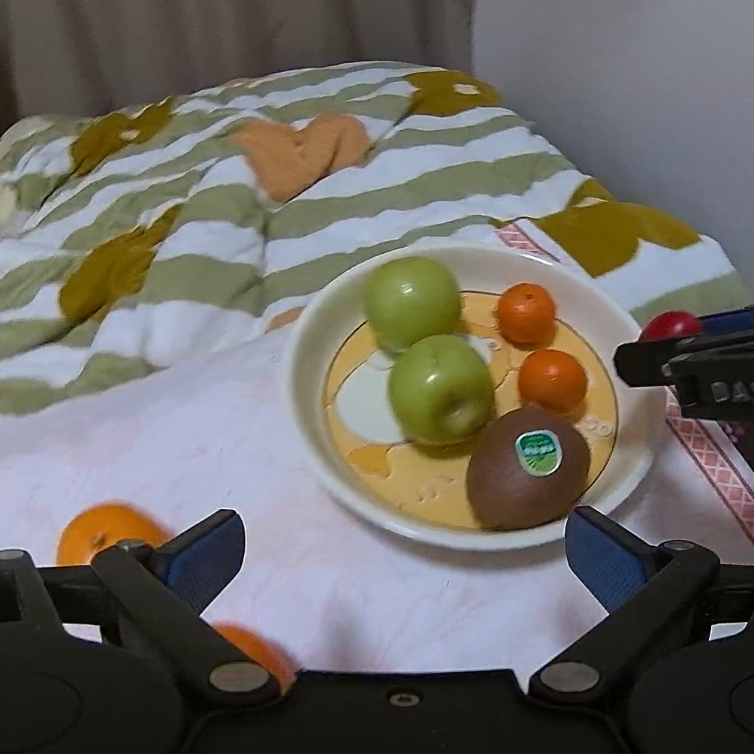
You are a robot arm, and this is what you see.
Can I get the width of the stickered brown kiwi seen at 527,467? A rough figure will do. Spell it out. fifty-nine millimetres
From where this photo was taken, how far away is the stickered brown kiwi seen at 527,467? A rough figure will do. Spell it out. two hundred thirty-five millimetres
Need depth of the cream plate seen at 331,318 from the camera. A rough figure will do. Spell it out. three hundred twenty-three millimetres
